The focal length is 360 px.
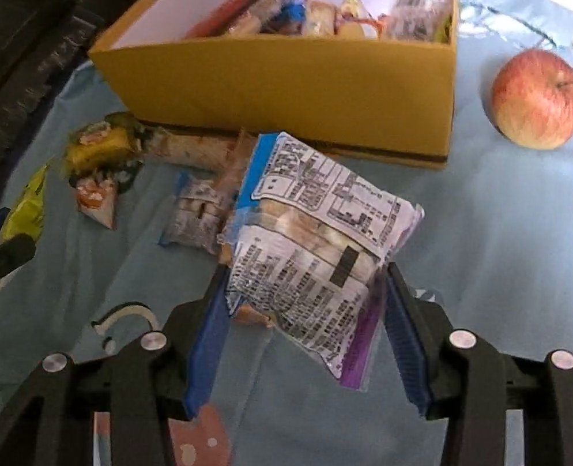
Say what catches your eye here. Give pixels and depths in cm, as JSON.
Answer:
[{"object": "small blue-edged pack", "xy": [198, 215], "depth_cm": 28.3}, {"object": "long wrapped roll", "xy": [193, 147], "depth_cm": 31.0}]

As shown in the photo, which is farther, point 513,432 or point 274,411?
point 274,411

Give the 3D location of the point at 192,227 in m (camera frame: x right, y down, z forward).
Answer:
(-0.077, -0.003, 0.284)

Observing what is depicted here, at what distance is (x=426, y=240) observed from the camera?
23.6 centimetres

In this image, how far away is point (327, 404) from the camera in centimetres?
21.1

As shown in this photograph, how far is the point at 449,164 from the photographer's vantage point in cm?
25.1

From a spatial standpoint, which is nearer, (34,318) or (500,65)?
(500,65)

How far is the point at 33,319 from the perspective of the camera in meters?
0.308

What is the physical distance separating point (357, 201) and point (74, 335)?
30.5 centimetres

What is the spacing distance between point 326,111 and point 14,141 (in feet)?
1.504

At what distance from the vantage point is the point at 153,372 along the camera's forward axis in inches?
2.80

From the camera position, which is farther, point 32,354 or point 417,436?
point 32,354

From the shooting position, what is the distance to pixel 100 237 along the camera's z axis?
0.329 m

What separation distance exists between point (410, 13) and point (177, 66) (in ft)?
0.673

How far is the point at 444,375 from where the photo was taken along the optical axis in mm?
70

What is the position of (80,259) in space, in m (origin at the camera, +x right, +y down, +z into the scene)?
(-0.213, 0.034, 0.324)

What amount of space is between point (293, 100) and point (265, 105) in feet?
0.091

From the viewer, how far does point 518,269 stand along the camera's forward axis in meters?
0.203
